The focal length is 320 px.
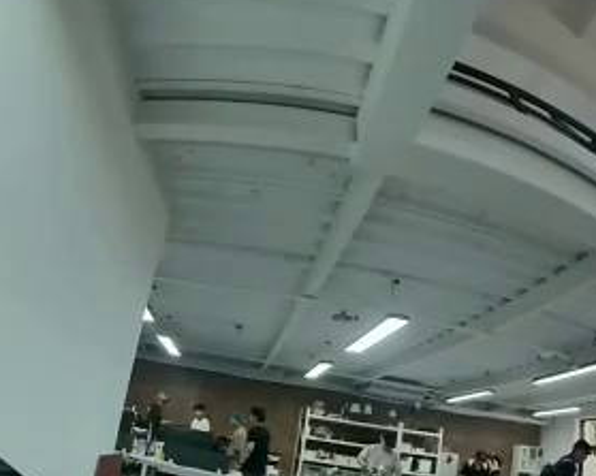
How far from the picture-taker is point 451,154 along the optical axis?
1.766 m

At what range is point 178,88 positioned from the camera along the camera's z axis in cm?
170.6

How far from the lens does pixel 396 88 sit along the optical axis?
150.3 centimetres

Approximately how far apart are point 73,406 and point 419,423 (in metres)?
5.605

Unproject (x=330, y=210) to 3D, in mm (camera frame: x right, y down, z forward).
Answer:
(242, -211, 2606)

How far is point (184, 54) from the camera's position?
156.4 centimetres

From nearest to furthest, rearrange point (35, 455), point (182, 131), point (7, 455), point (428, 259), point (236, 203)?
point (7, 455), point (35, 455), point (182, 131), point (236, 203), point (428, 259)

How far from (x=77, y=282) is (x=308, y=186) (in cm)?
181.9

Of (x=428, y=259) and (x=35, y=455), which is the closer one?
(x=35, y=455)

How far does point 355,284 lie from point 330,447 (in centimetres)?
266.6

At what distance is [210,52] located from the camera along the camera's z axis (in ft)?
5.186

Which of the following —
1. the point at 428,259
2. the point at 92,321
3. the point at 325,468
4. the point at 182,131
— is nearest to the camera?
the point at 92,321

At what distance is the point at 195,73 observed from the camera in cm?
165.9

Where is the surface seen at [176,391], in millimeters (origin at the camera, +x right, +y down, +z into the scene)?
(-1708, 2183, 4057)

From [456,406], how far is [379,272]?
145.26 inches

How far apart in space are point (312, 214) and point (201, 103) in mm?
1180

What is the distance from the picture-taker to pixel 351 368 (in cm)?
492.3

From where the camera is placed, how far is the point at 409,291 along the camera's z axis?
3.531 m

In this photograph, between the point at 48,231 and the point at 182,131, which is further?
the point at 182,131

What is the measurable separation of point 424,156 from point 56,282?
5.858 ft

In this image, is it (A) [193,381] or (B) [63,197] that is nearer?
(B) [63,197]

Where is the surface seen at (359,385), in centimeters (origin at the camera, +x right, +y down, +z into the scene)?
(108.5, 225.7, 490.9)

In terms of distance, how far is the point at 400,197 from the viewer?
2.564 m
